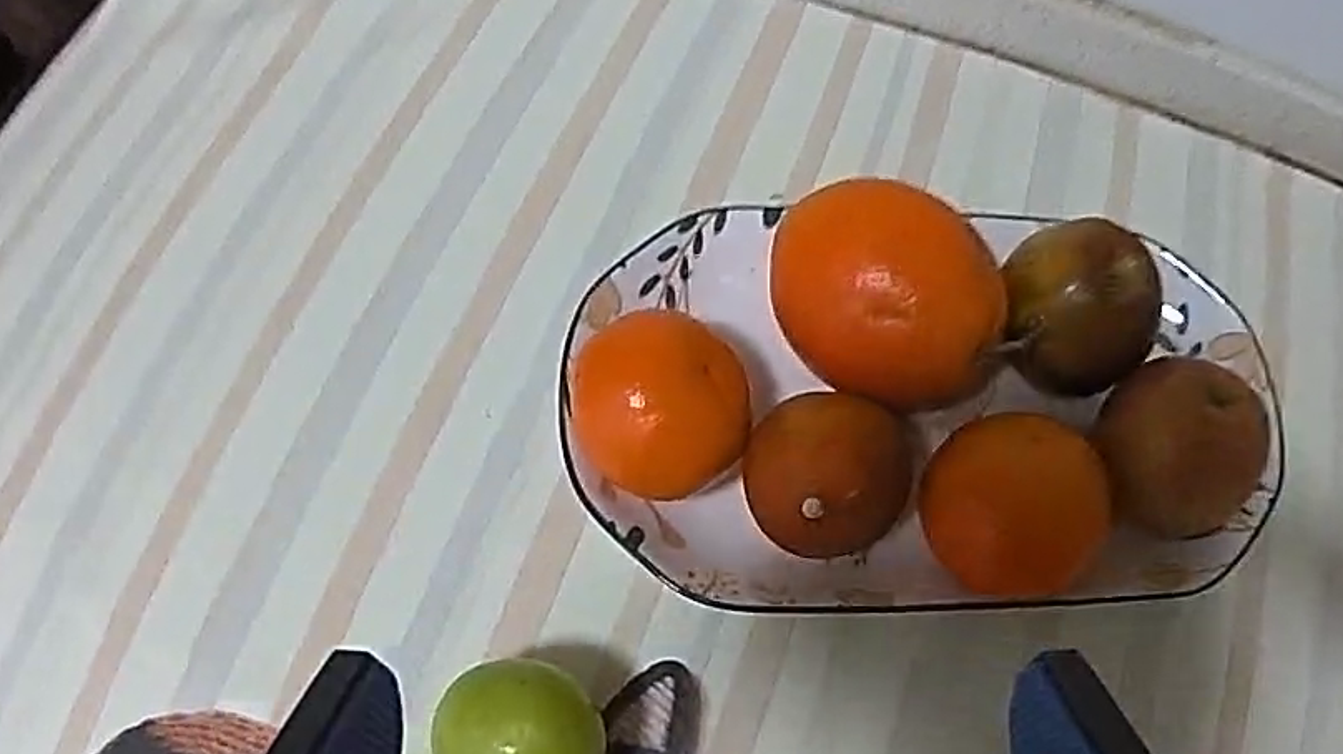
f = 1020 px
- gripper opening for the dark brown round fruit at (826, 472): 5.4 cm
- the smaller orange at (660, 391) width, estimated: 5.8 cm
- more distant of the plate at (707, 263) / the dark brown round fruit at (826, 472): The plate
